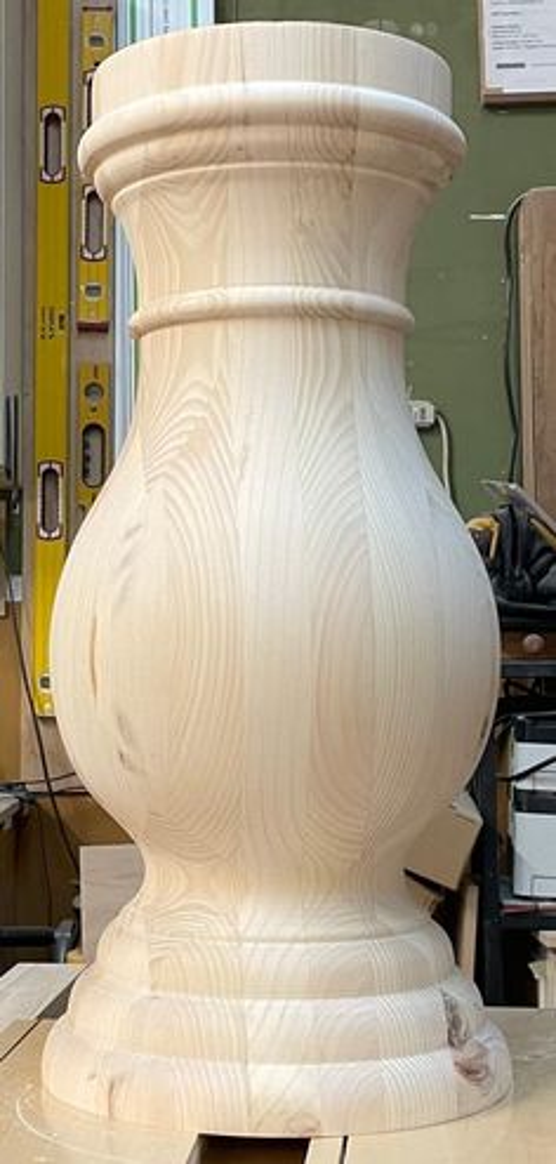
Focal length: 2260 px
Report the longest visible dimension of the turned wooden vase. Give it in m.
0.9 m
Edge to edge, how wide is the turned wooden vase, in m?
0.3 m
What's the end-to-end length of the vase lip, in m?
0.3 m
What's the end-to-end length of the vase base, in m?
0.4 m
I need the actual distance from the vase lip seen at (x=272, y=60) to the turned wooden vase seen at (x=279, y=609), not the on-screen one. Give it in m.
0.4 m
